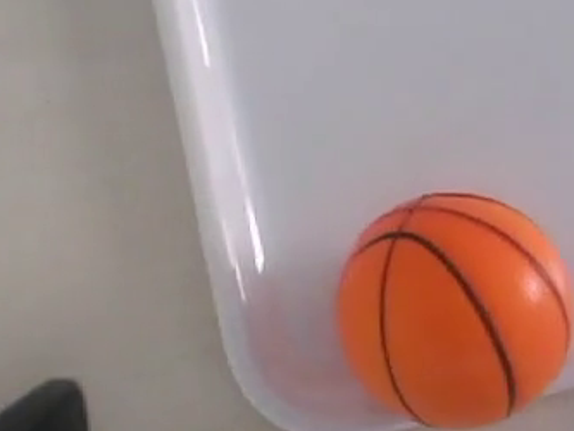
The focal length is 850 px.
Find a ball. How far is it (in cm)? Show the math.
Pixel: (455, 293)
Endpoints: (336, 311), (573, 311)
Size in the image = 573 - 336 = 237 px
Physical size ~ 5.6 cm
Distance from the camera = focal length * physical size / size in the image = 850 * 5.6 / 237 = 20.1 cm
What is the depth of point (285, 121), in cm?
25.4
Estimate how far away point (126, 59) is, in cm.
25.5
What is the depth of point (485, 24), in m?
0.26
